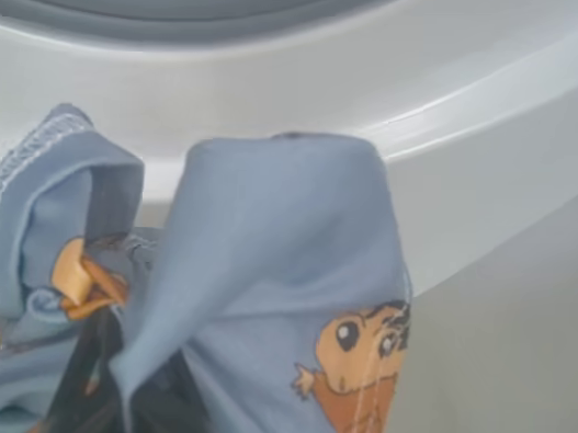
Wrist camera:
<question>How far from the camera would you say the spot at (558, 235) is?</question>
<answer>roughly 86.4 centimetres</answer>
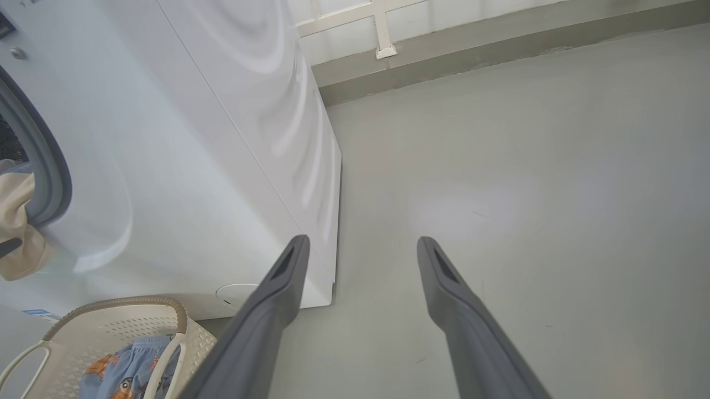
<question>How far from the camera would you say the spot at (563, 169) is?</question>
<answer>roughly 51.8 centimetres</answer>
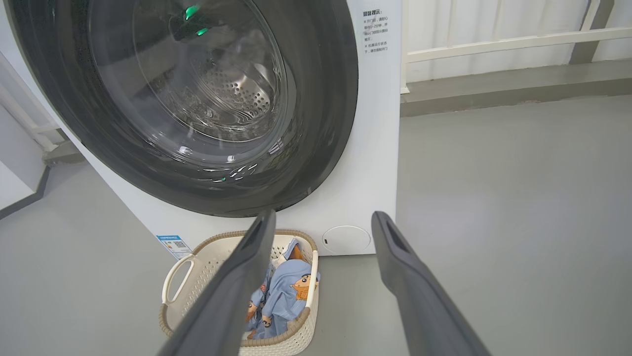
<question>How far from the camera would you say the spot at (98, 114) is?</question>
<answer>roughly 39.2 centimetres</answer>
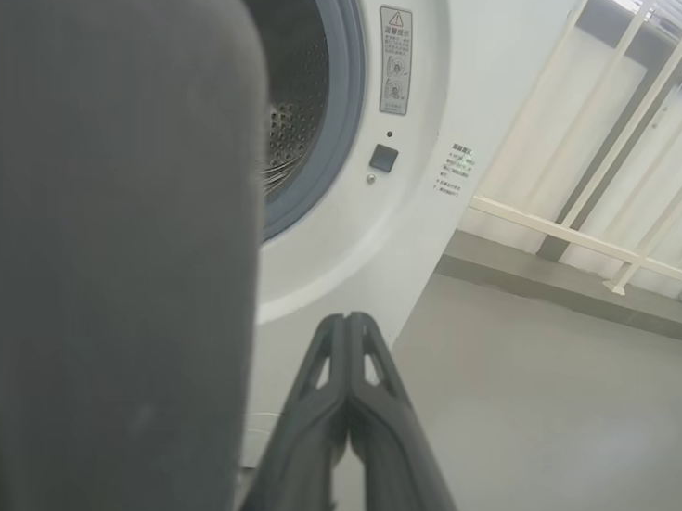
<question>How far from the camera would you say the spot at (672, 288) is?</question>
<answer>roughly 170.0 centimetres</answer>
